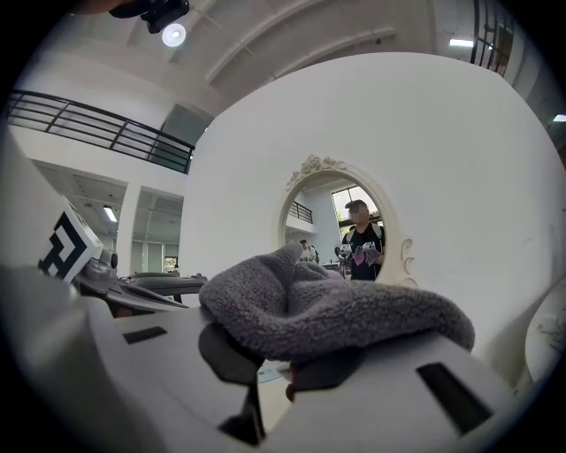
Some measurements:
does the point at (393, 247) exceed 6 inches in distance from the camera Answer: Yes.
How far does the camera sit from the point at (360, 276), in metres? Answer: About 0.448 metres.
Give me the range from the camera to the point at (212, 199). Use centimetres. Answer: About 117.9 centimetres.
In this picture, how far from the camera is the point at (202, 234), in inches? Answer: About 47.7 inches.
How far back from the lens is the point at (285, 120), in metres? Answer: About 0.752 metres.
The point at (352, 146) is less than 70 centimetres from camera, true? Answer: Yes.
